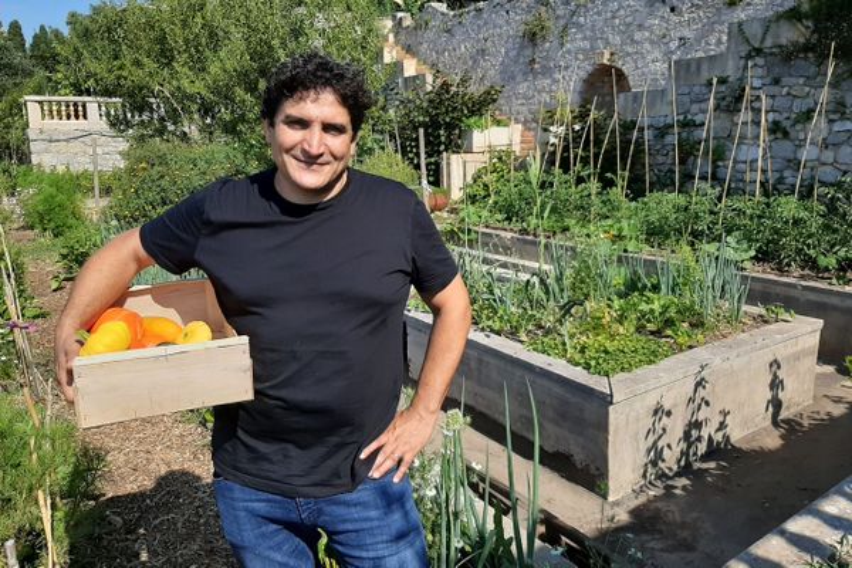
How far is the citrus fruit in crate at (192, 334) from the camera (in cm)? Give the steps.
Endpoints: (176, 342), (212, 339)
Real size: about 8.1 cm
Size in pixels = sqrt((212 - 176)^2 + (342 - 339)^2) = 36 px
Focal length: about 690 px
Depth = focal length * real size / size in pixels = 690 * 8.1 / 36 = 155.2 cm
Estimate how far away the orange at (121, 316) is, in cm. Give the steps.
Endpoints: (94, 322), (143, 334)
Real size: about 11.5 cm
Size in pixels = sqrt((143 - 94)^2 + (334 - 322)^2) = 50 px
Depth = focal length * real size / size in pixels = 690 * 11.5 / 50 = 158.7 cm
